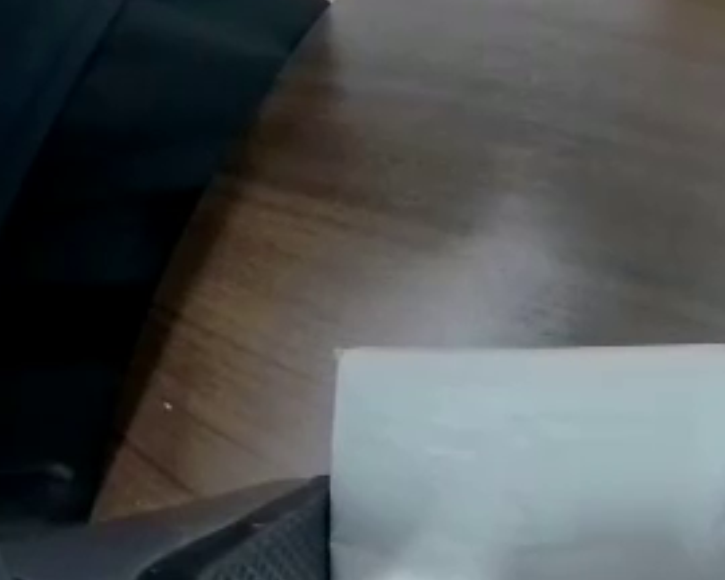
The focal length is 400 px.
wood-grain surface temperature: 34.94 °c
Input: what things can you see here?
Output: there's a brown wood-grain surface, a pale flat-looking item with straight edges, a dark grey textured part at the bottom, and something dark on the left.
Input: Find the depth of the spot at (541, 508). Use centimeters. Round it.
Output: 7
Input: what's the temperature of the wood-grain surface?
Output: the wood-grain surface is at 34.94 °c.
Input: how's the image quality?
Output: soft and a bit blurry
Input: between pixel (559, 312) and pixel (449, 269) which is further from camera
Output: pixel (449, 269)
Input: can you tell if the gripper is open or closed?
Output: no, only part of what may be the gripper shows at the bottom edge, so i can't tell if it's open or closed.
